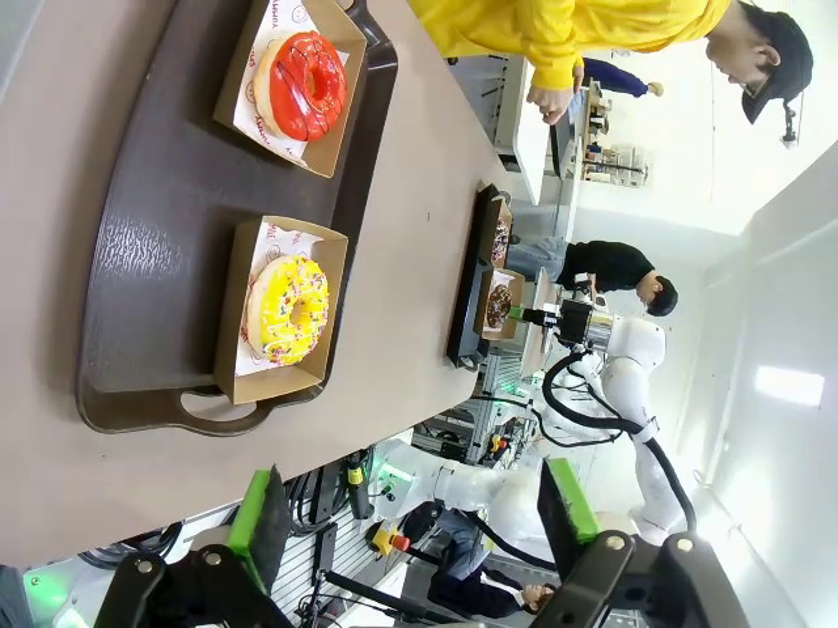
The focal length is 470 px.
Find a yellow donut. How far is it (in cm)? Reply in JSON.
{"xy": [290, 293], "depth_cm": 37.7}
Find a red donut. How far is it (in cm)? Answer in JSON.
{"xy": [301, 77], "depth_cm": 31.8}
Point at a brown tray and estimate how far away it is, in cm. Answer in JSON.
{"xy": [190, 177], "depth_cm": 29.3}
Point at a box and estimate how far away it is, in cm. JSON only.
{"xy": [275, 18], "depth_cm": 30.4}
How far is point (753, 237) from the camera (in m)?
3.553
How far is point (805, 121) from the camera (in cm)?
265.5
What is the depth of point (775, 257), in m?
3.076
